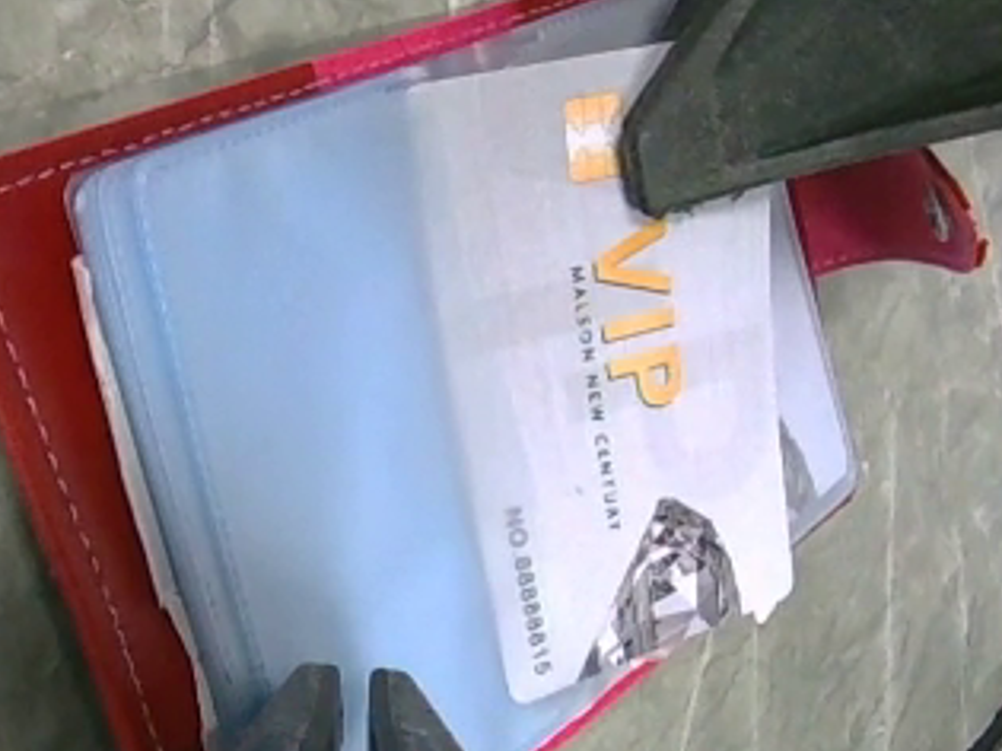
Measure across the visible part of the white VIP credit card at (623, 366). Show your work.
Actual size ≈ 8.5 cm
Edge pixels: (573, 58), (669, 646)
Apparent size = √((669 - 573)² + (646 - 58)²) = 596 px
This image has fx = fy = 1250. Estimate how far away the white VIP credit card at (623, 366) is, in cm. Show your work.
Distance from the camera = focal length · actual size / apparent size = 1250 · 8.5 / 596 = 17.8 cm
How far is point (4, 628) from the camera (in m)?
0.134
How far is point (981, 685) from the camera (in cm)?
29.2
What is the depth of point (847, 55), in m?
0.161
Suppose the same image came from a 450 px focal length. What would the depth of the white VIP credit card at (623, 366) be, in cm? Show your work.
Distance from the camera = focal length · actual size / apparent size = 450 · 8.5 / 596 = 6.4 cm
